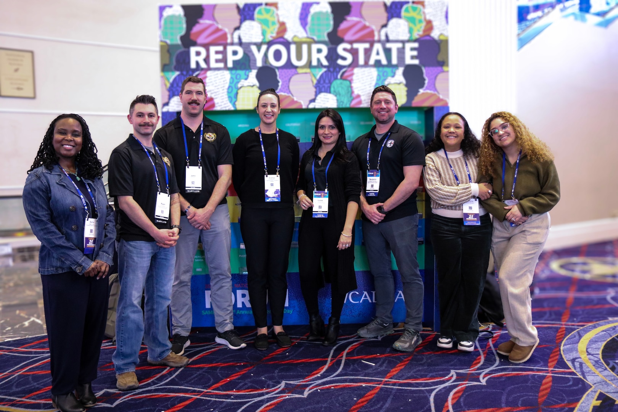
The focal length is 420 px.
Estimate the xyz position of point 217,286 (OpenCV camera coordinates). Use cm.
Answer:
(-66, 58, 298)

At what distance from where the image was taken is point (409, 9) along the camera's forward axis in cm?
328

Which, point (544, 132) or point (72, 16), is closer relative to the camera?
point (72, 16)

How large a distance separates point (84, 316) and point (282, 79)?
2182 mm

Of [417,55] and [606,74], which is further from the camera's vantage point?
[606,74]

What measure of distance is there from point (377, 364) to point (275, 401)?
76cm

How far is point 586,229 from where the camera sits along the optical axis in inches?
281

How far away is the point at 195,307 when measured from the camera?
3375 mm

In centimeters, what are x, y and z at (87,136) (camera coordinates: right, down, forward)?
(-113, -35, 212)

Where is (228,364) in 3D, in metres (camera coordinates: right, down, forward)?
(-0.52, 1.03, 2.70)

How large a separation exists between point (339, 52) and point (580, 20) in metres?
5.71

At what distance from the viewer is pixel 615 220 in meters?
7.42

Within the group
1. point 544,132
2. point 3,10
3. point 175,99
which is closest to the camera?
point 175,99

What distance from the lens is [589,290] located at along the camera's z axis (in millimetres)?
4531

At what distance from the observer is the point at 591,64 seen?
6.95 metres

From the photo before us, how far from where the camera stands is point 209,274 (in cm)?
323

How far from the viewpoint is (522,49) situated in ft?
21.1

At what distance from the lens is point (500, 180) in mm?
2686

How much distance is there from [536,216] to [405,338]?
3.87ft

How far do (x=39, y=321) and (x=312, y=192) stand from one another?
9.29 feet

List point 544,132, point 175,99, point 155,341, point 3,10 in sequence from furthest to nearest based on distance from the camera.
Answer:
point 544,132 > point 3,10 > point 175,99 > point 155,341

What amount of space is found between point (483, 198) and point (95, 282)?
2339 millimetres

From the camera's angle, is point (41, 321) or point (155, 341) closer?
point (155, 341)
